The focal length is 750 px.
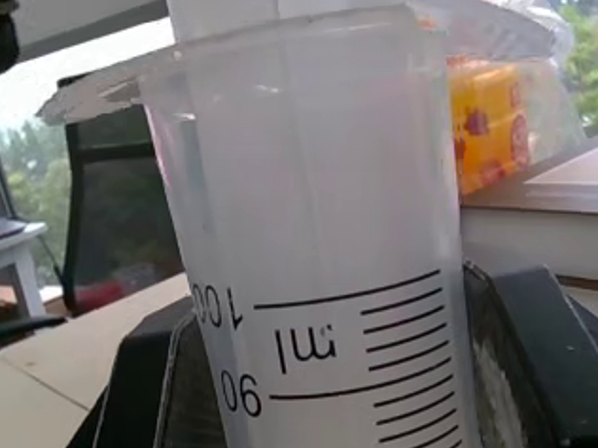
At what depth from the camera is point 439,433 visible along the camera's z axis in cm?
8.3

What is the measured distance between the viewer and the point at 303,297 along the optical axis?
0.255 feet

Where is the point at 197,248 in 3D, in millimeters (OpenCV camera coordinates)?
(-11, 3, 82)

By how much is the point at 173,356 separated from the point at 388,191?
2.9 centimetres

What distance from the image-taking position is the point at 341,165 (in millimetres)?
77

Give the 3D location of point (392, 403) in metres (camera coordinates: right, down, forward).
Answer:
(0.010, 0.019, 0.080)

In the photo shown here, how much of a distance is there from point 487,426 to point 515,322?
0.018 metres

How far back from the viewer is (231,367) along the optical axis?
0.082 meters

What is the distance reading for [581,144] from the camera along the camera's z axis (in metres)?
0.413

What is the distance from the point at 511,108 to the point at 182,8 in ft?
1.135

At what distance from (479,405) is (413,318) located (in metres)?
0.016

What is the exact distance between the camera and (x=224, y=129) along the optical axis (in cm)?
7.8

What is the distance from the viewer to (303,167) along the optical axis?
0.077 m

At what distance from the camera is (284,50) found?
7.6 cm

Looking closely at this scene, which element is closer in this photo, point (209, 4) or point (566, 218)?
point (209, 4)

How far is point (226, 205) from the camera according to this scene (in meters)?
0.079

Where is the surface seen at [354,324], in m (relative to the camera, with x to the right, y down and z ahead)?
(0.006, 0.011, 0.078)

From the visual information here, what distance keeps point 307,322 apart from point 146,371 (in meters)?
0.018

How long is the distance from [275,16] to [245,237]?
0.023 metres

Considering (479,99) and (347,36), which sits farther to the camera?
(479,99)
